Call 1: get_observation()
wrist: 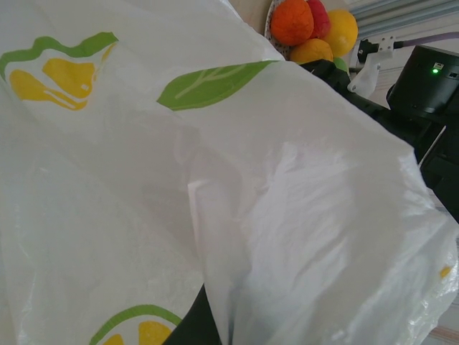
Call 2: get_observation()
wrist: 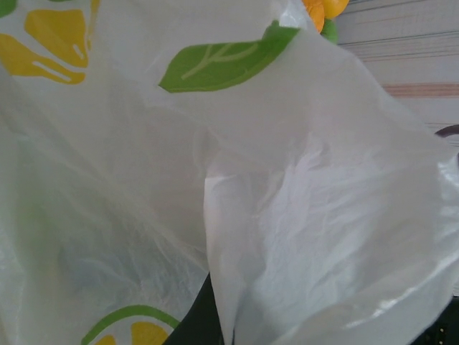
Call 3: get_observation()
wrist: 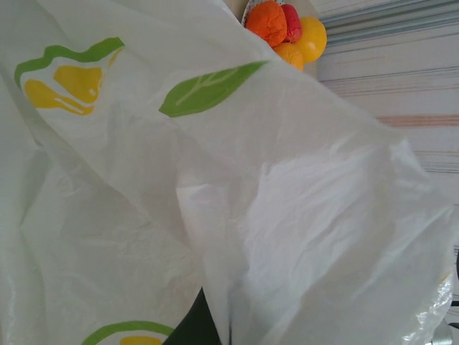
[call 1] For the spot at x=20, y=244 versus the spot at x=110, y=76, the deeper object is the spot at x=110, y=76.
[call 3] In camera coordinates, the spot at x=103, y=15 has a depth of 0.208 m.
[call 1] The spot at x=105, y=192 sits 0.242 m from the camera.
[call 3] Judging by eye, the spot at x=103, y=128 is 0.205 m from the camera.
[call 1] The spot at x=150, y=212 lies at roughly 0.252 m from the camera.
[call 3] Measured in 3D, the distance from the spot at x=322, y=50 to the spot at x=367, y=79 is 0.281 m.
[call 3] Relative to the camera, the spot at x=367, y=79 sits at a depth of 0.721 m.
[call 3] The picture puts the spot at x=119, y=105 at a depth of 0.206 m.
